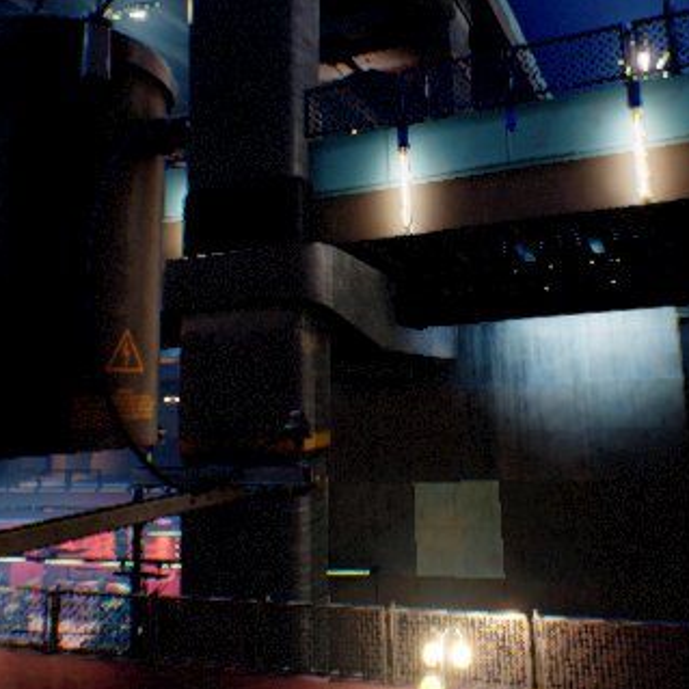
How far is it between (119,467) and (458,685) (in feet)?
216

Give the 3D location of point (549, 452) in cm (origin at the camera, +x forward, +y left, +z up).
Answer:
(2197, -672, -343)

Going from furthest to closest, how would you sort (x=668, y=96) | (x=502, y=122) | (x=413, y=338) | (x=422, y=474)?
1. (x=422, y=474)
2. (x=413, y=338)
3. (x=502, y=122)
4. (x=668, y=96)

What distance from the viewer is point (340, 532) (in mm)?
25261

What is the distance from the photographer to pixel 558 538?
21734 millimetres

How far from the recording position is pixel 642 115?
1283 centimetres

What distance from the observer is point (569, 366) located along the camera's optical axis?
21.8 metres

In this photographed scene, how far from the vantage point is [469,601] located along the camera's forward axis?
75.4 ft

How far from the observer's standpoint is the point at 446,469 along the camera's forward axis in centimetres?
2357

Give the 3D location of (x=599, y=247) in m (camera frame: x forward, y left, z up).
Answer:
(15.80, -6.19, 2.35)

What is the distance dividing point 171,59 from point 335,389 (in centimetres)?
2048

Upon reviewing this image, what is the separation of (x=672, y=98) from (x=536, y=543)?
48.0ft

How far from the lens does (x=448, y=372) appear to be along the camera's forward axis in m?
23.7

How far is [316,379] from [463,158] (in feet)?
19.3

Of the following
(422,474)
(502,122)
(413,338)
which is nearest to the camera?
(502,122)

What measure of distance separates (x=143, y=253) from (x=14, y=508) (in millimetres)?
45455

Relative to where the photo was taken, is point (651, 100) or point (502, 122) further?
point (502, 122)

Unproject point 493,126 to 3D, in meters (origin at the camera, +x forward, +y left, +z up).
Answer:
(14.28, -3.28, 4.74)

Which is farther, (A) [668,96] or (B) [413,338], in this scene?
(B) [413,338]

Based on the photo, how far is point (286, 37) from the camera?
16139 millimetres

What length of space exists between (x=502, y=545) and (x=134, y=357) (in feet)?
71.0

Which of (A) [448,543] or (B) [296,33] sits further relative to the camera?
(A) [448,543]

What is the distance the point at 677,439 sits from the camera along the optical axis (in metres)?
20.2
